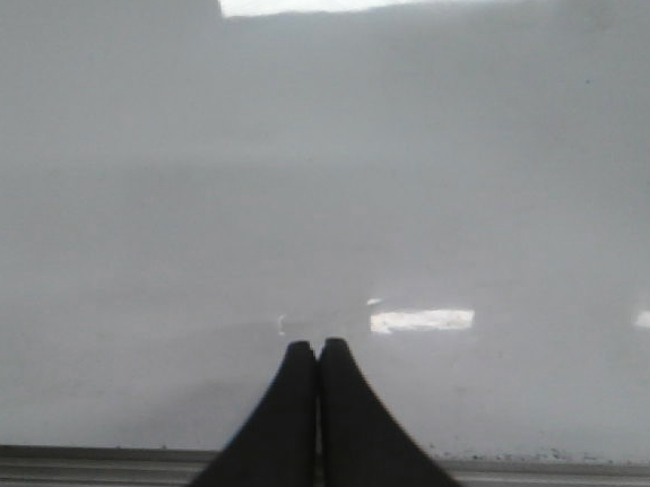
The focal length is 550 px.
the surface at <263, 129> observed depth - 16.6 centimeters
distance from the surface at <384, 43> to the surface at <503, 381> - 11.5 centimeters
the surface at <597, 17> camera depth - 16.5 centimeters
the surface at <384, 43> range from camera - 16.4 centimeters
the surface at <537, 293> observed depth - 18.0 centimeters
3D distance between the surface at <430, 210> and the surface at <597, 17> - 7.5 centimeters
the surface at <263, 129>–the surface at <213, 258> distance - 4.4 centimeters
